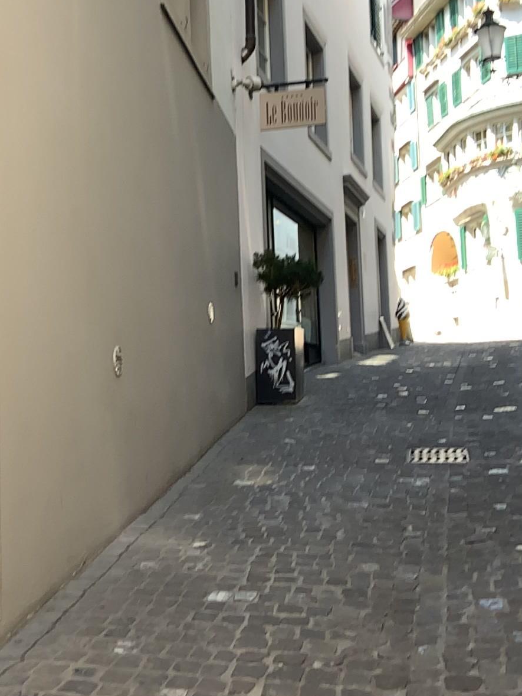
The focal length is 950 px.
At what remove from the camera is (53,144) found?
13.0ft

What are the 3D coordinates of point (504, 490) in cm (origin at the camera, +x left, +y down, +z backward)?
(-125, 73, -492)

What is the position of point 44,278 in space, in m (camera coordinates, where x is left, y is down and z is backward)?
(0.88, -0.28, -3.82)

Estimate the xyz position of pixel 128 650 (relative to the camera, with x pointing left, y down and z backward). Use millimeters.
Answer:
(443, 1010, -3180)

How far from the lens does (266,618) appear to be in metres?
3.45

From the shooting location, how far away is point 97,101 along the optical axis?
15.1 ft

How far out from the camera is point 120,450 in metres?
4.69

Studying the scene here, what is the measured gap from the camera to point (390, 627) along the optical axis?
10.9 ft

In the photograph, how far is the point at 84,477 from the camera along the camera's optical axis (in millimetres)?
4182

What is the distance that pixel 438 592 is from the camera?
3.61 metres

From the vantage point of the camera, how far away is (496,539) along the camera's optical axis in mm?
4174

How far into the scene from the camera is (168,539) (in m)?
4.47
